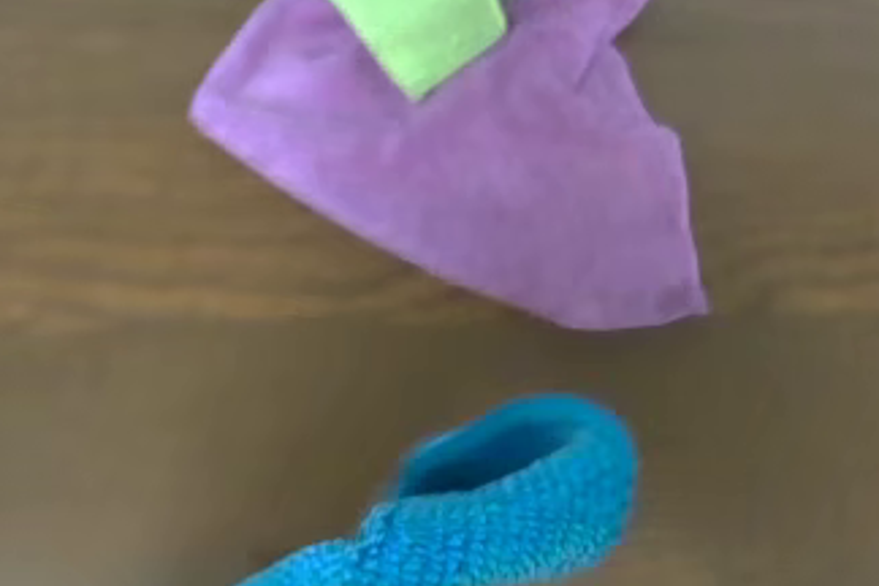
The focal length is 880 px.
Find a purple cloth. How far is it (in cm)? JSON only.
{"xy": [511, 180], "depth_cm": 50.4}
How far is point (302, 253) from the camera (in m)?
0.479
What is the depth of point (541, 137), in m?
0.514
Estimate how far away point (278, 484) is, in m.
0.432
